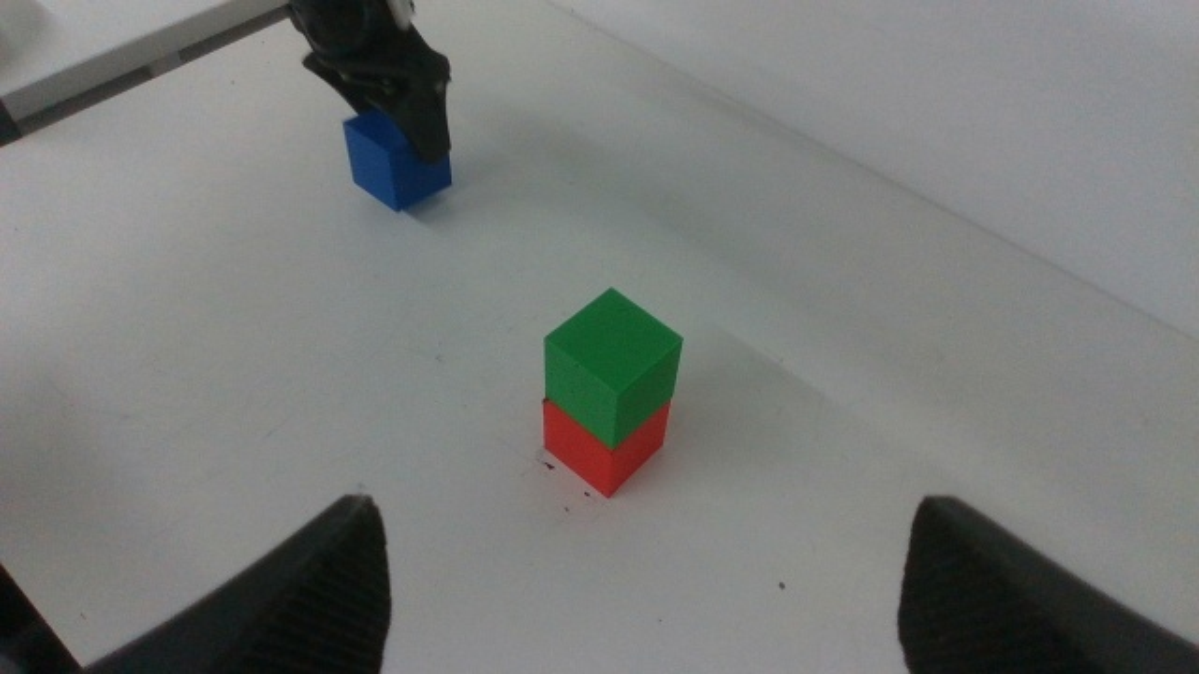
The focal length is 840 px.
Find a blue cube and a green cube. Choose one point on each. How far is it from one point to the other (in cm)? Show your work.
Blue cube: at (388, 169), depth ≈ 59.0 cm
Green cube: at (613, 352), depth ≈ 41.1 cm
Gap in the image plane ≈ 19.6 cm
Depth gap = 59.0 - 41.1 = 17.9 cm
Total distance = √(gap in the image plane² + depth gap²) = √(19.6² + 17.9²) = 26.5 cm
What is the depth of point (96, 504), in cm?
46.6
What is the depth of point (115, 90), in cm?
75.0
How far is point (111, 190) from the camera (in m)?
0.623
